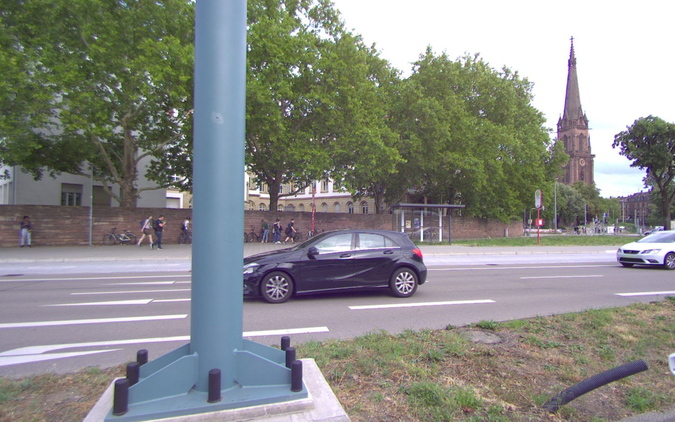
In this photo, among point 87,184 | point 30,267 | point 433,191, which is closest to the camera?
point 30,267

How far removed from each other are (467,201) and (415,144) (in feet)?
53.6

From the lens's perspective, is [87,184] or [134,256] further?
[87,184]

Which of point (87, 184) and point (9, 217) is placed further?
point (87, 184)

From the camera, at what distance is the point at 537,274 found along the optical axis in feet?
35.3

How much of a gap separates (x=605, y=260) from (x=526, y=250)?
14.0 feet

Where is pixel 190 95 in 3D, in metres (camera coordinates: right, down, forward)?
(-0.90, -0.68, 2.21)

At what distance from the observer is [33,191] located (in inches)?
1034

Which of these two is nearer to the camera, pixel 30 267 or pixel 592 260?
pixel 30 267

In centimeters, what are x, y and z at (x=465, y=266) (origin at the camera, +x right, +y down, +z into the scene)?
(476, 200, 1320)

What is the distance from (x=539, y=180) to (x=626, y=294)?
139 feet

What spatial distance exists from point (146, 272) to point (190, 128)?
1128 cm

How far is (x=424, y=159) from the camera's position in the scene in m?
30.8

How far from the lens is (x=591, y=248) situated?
2095 cm

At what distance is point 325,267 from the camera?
24.2 feet

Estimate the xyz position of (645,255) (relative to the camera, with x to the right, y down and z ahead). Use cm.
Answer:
(1232, 173, 1417)

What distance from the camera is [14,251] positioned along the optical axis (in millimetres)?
15886

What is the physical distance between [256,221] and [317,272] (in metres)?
19.1

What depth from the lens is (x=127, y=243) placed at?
20.3 m

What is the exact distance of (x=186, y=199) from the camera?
2.23 m

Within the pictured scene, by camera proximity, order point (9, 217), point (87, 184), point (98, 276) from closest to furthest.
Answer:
point (98, 276) → point (9, 217) → point (87, 184)

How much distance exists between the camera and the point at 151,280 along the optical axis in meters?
10.0

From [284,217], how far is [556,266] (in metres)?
18.2
